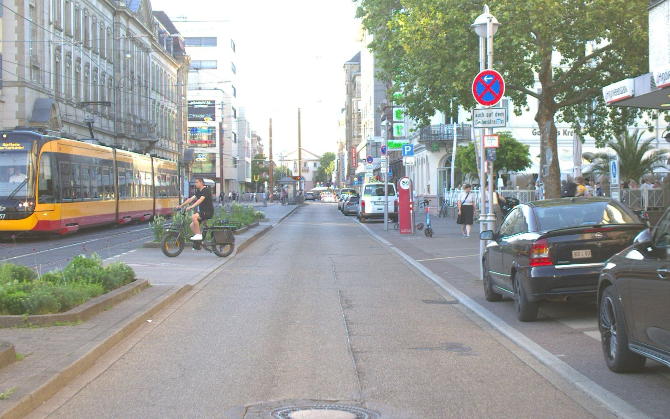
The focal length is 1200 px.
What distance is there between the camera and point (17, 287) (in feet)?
43.7

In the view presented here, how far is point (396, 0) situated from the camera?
138 ft

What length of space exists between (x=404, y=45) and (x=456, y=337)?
82.7 ft

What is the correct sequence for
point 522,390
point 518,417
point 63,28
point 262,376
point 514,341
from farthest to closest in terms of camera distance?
point 63,28 → point 514,341 → point 262,376 → point 522,390 → point 518,417

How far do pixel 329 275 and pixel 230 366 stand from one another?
11581 mm

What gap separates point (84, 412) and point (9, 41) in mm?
60988

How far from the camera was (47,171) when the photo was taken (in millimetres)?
37948

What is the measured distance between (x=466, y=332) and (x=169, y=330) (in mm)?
3312

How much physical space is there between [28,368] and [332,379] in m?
2.49

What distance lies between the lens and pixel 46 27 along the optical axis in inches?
2849

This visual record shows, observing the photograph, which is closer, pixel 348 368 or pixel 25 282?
pixel 348 368

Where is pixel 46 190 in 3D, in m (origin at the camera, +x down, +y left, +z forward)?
(-0.46, 8.77, 36.63)

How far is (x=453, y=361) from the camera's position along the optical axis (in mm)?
11113

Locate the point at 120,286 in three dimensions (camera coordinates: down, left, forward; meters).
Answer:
(1.08, 2.85, 16.04)

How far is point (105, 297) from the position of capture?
1533cm

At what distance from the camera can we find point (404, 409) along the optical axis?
28.0ft

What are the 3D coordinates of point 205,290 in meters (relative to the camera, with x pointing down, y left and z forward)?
(1.32, 1.99, 18.76)

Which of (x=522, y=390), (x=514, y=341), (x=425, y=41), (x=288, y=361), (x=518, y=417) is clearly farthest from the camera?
(x=425, y=41)

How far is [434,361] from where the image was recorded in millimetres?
10953

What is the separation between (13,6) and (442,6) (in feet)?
124

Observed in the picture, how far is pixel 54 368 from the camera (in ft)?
32.1

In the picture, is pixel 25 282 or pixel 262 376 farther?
pixel 25 282

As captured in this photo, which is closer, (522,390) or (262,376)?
(522,390)
